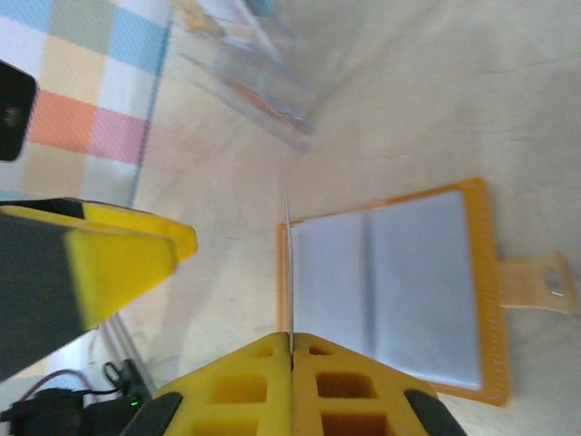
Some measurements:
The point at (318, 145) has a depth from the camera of 28cm.
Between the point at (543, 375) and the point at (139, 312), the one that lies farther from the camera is the point at (139, 312).
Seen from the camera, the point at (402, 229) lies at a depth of 21cm.
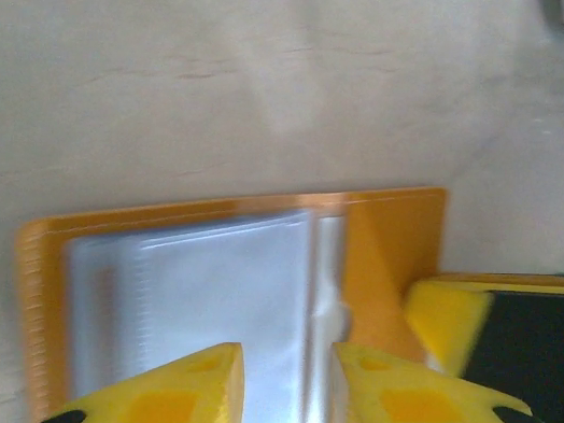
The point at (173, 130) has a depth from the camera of 12cm.
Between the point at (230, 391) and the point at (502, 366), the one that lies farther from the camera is the point at (502, 366).
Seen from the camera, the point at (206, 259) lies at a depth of 12cm.
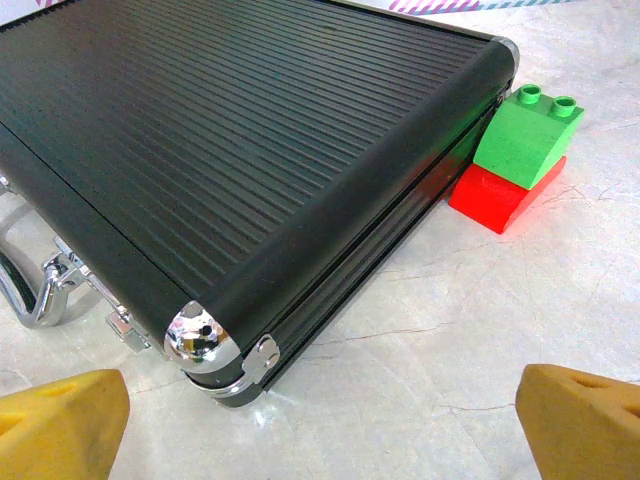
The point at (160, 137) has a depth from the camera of 17cm.
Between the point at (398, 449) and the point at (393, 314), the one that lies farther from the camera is the point at (393, 314).
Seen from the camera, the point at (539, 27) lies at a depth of 33cm.
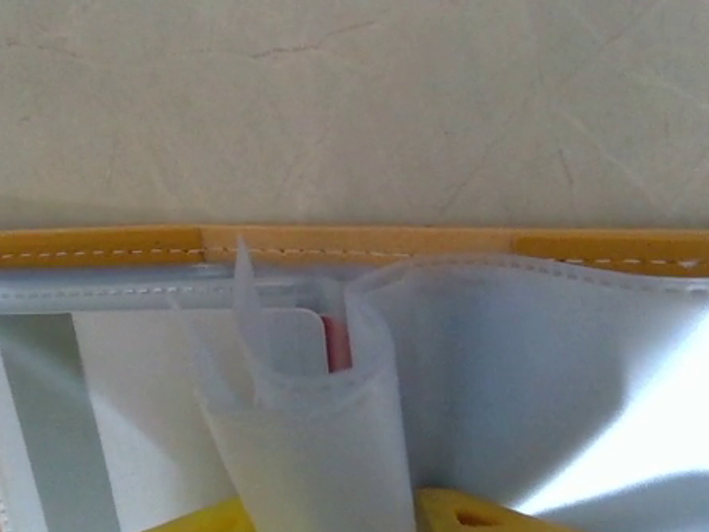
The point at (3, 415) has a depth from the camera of 10cm.
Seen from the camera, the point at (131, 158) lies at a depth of 9cm.
